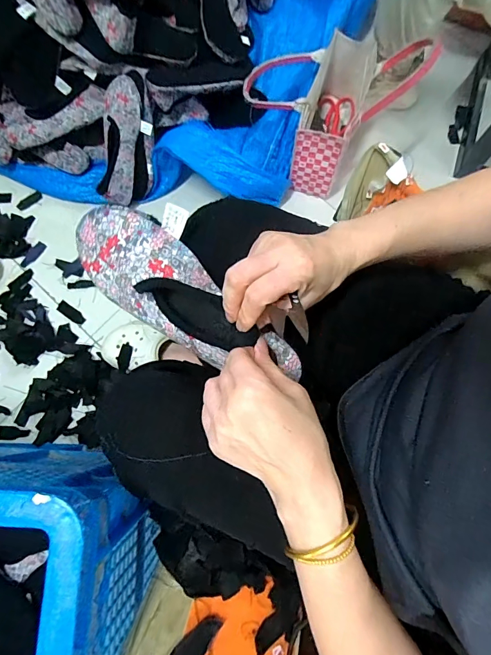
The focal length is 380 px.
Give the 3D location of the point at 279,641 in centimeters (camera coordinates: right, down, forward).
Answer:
(3.7, 33.5, 41.2)

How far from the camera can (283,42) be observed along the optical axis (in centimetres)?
109.8

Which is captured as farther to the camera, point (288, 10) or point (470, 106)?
point (288, 10)

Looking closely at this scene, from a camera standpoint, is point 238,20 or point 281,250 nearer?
point 281,250

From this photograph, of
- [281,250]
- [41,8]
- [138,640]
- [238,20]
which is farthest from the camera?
[238,20]

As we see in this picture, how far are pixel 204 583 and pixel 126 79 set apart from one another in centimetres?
90.4

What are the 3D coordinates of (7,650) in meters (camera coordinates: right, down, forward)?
(-0.374, 0.508, 0.605)

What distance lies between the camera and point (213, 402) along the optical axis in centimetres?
28.5

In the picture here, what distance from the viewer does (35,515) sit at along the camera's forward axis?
0.269m

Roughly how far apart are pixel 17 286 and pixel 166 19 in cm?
69.7

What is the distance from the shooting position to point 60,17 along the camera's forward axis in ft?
2.467

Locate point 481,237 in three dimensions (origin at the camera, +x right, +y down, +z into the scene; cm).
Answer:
(23.5, -9.0, 38.3)

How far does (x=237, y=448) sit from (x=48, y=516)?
141 millimetres

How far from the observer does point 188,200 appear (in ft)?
3.166

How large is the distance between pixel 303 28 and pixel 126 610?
1407 mm

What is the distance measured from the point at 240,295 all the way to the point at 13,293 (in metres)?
0.796

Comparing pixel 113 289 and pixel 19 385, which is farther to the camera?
pixel 19 385

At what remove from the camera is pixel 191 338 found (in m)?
0.361

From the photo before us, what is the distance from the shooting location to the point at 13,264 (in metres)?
0.907

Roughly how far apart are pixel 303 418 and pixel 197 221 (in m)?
0.224

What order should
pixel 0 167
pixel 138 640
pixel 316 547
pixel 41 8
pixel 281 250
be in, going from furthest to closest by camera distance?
pixel 0 167, pixel 41 8, pixel 138 640, pixel 281 250, pixel 316 547

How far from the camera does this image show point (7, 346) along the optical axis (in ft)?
2.804

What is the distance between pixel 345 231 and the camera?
1.142ft
